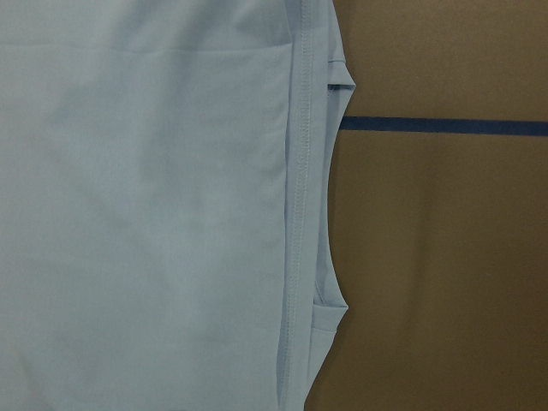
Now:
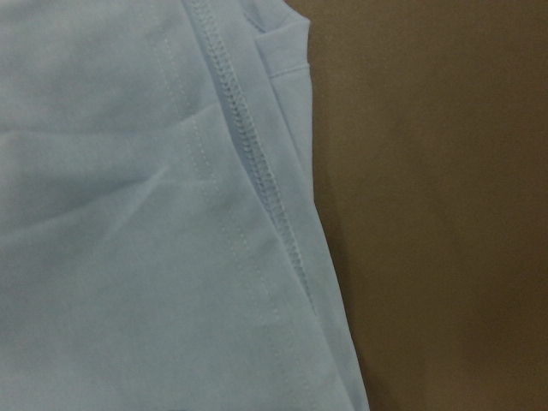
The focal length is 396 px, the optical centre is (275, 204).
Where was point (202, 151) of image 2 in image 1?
[264, 346]
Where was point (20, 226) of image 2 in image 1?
[163, 340]
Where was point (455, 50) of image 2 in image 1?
[422, 354]
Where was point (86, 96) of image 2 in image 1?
[218, 292]
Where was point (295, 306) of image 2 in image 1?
out of view
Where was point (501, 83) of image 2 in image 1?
[439, 385]
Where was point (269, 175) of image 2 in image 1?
[292, 374]
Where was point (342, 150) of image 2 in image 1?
[336, 378]
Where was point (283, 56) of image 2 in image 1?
[326, 316]
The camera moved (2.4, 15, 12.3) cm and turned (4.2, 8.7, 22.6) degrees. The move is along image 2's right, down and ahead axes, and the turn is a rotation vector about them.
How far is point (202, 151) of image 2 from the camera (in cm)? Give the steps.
Match in image 1: (264, 346)
Lens distortion: small
Corrected for the turn = (264, 346) rotated by (-4.2, -8.7, -22.6) degrees = (267, 385)
Disparity in y = 385 - 151 = 234 px
Pixels from centre = 385 - 204 = 181 px
Depth = (focal length · move down - pixels from centre · move ahead) / disparity = (396 · 15 - 181 · 12.3) / 234 = (5940 - 2226.3) / 234 = 3713.7 / 234 = 15.9 cm
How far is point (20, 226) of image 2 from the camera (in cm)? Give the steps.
Match in image 1: (163, 340)
Lens distortion: small
Corrected for the turn = (163, 340) rotated by (-4.2, -8.7, -22.6) degrees = (165, 428)
Disparity in y = 428 - 226 = 202 px
Pixels from centre = 428 - 204 = 224 px
Depth = (focal length · move down - pixels from centre · move ahead) / disparity = (396 · 15 - 224 · 12.3) / 202 = (5940 - 2755.2) / 202 = 3184.8 / 202 = 15.8 cm
